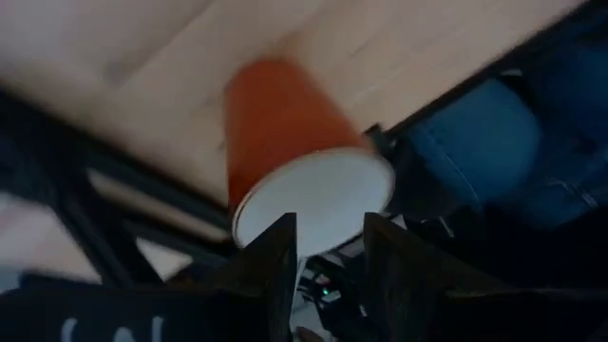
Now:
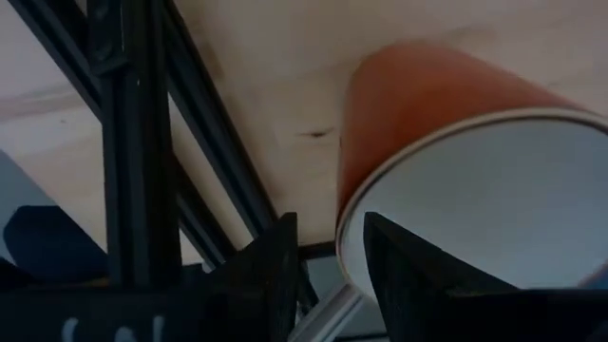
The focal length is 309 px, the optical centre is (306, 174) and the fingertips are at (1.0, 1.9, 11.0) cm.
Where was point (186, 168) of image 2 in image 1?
[130, 208]
